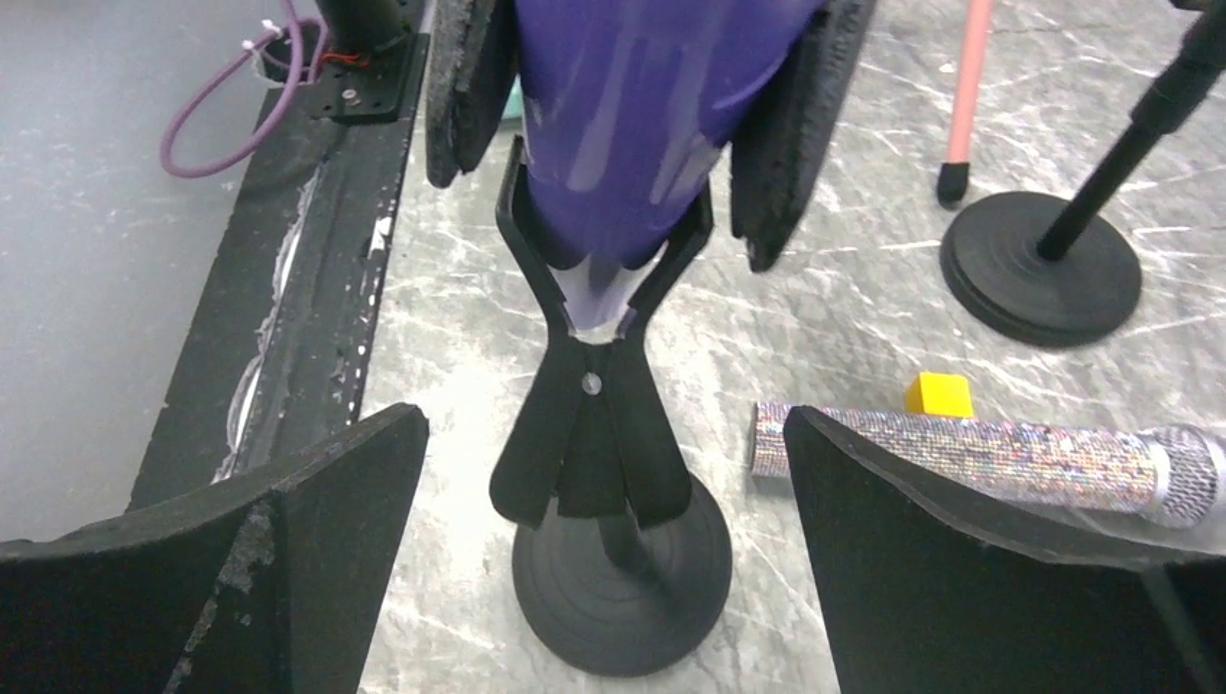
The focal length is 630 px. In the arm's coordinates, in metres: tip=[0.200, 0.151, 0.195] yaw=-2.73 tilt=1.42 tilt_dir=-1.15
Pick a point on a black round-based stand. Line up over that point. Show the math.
Black round-based stand: at (619, 586)
Going straight down, the gripper lands at: (600, 422)
Gap right in the picture ≈ -0.006 m (as if seen from straight overhead; perspective puts the point's pixel right of the landing spot)
Gap up in the picture ≈ -0.003 m
Picture right, in the arm's axes = (cos(yaw), sin(yaw)) = (cos(-2.73), sin(-2.73)) = (-0.916, -0.400)
Picture up, in the arm's axes = (-sin(yaw), cos(yaw)) = (0.400, -0.916)
Move = gap right × picture right + gap up × picture up = -0.006 × (-0.916, -0.400) + (-0.003) × (0.400, -0.916) = (0.004, 0.005) m
New position = tip + move = (0.200, 0.151) + (0.004, 0.005) = (0.204, 0.156) m
Distance to move = √(0.004² + 0.005²) = 0.006 m
Already lined up (within 0.02 m)? 0.006 < 0.02, so yes
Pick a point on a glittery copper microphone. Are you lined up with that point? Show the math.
Glittery copper microphone: at (1151, 473)
Going straight down, the gripper lands at: (600, 422)
Gap right in the picture ≈ 0.245 m
Gap up in the picture ≈ 0.038 m (as if seen from straight overhead; perspective puts the point's pixel below the landing spot)
Picture right, in the arm's axes = (cos(yaw), sin(yaw)) = (cos(-2.73), sin(-2.73)) = (-0.916, -0.400)
Picture up, in the arm's axes = (-sin(yaw), cos(yaw)) = (0.400, -0.916)
Move = gap right × picture right + gap up × picture up = 0.245 × (-0.916, -0.400) + 0.038 × (0.400, -0.916) = (-0.209, -0.133) m
New position = tip + move = (0.200, 0.151) + (-0.209, -0.133) = (-0.009, 0.018) m
Distance to move = √((-0.209)² + (-0.133)²) = 0.248 m
Lined up (within 0.02 m)? 0.248 ≥ 0.02, so no
